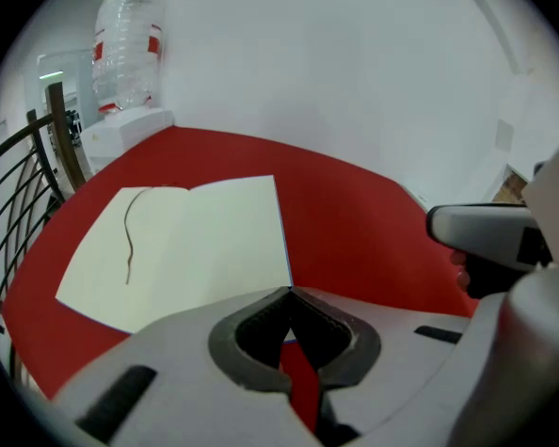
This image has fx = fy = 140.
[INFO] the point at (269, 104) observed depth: 44 cm.
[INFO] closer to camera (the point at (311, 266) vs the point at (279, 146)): The point at (311, 266).
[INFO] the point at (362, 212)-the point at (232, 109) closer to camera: The point at (362, 212).
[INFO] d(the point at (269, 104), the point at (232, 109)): 14 cm.
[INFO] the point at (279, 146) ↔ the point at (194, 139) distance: 30 cm.
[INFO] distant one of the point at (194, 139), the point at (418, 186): The point at (418, 186).
